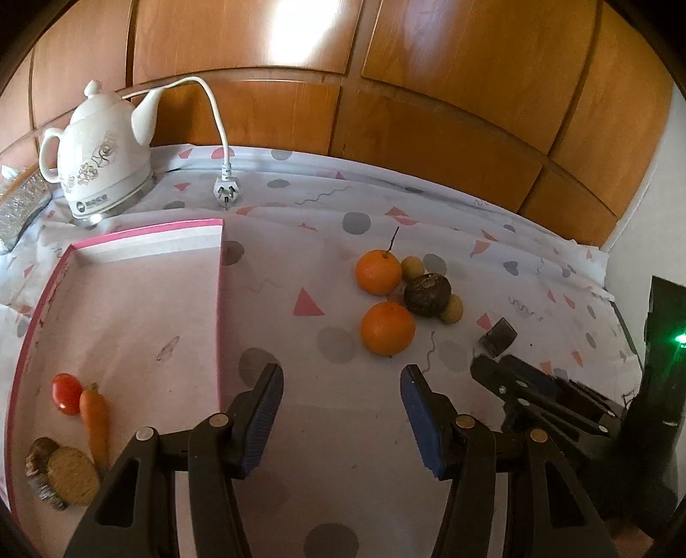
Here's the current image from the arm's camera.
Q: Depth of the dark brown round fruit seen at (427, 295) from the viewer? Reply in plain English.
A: Roughly 0.215 metres.
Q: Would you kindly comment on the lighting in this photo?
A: The lighting is fairly soft and dim, with a bright reflection on the wooden panels.
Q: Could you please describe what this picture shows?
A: A robot gripper is over a patterned cloth holding round fruit, with a pink-edged tray of food items on the left and a white electric kettle near a wooden panelled surface at the back.
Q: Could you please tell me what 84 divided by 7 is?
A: 84 divided by 7 is 12.
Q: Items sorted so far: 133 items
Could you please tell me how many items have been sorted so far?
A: 133 items.
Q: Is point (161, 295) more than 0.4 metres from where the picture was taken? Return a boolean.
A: false
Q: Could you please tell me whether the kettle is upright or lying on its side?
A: It is upright.
